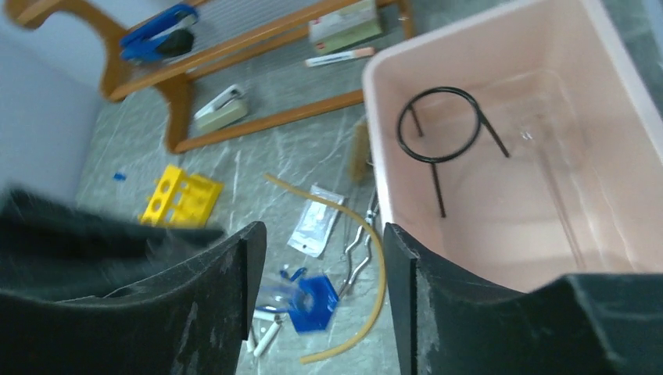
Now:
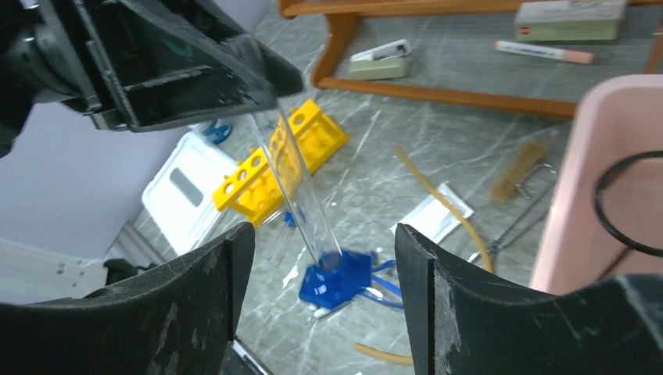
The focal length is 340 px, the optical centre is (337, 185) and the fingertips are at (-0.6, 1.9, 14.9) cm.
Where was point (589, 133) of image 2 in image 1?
[375, 98]
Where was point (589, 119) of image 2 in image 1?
[371, 89]
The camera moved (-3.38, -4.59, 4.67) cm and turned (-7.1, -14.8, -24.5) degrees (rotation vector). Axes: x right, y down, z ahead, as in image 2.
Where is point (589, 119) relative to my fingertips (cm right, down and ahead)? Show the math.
Same point in image 1: (371, 89)
Lens distortion: small
With the camera's turn undone = (371, 89) rotated by (7.1, 14.8, 24.5) degrees = (517, 79)
Parallax in x = 517 − 589 = -72 px
Pixels from centre = 517 − 337 = 180 px
Depth = (focal length × move right − pixels from centre × move ahead) ÷ parallax = (340 × (-3.38) − 180 × 4.67) ÷ (-72) = (-1149.2 − 840.6) ÷ (-72) = -1989.8 ÷ (-72) = 27.6 cm
Right of the camera ≈ 20.7 cm
Down from the camera ≈ -5.4 cm
Offset = (right, down, depth) − fingertips = (20.7, -5.4, 27.6) − (-0.6, 1.9, 14.9) = (21.3, -7.3, 12.7) cm
Between the fingers? no
